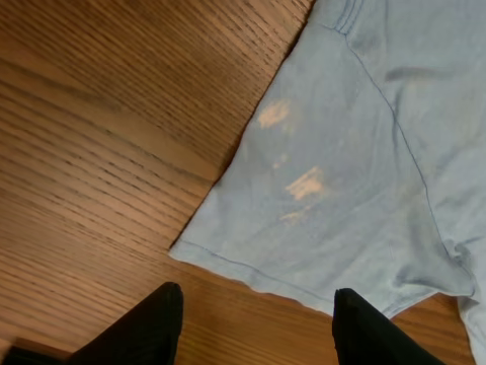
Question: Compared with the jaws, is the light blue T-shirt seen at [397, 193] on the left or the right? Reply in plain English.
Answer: The lateral correction needed for the light blue T-shirt is to the right.

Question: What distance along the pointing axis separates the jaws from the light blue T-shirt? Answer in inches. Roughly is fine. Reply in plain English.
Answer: Along where the gripper points, the separation between its tips and the light blue T-shirt is 5 in.

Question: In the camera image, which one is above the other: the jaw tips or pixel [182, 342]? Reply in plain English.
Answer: In the camera image, the jaw tips are above pixel [182, 342].

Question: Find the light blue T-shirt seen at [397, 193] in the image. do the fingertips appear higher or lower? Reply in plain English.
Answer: The fingertips are lower in the image.

